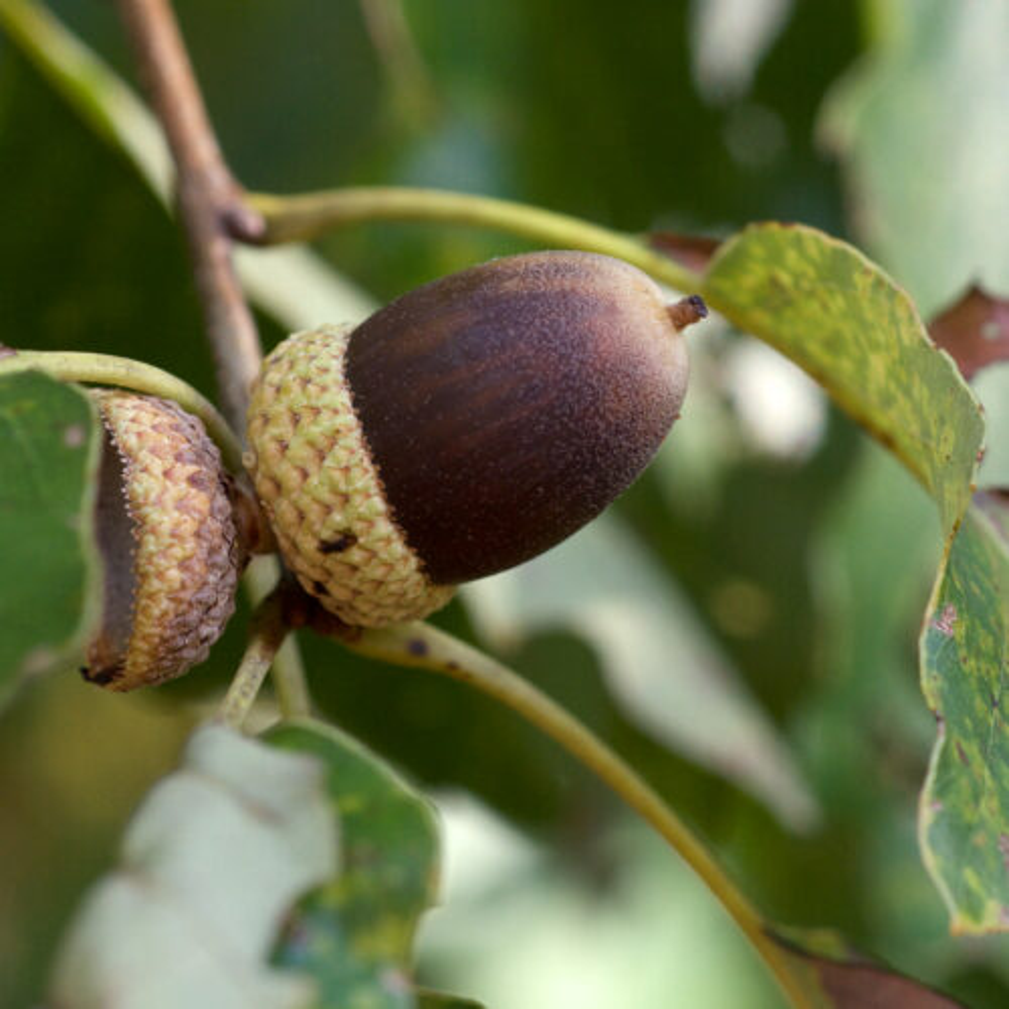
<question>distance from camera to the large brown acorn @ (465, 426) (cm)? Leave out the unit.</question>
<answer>10.7</answer>
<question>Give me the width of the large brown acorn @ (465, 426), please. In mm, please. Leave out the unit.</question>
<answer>13</answer>
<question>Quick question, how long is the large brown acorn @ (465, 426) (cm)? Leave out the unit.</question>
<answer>2.2</answer>
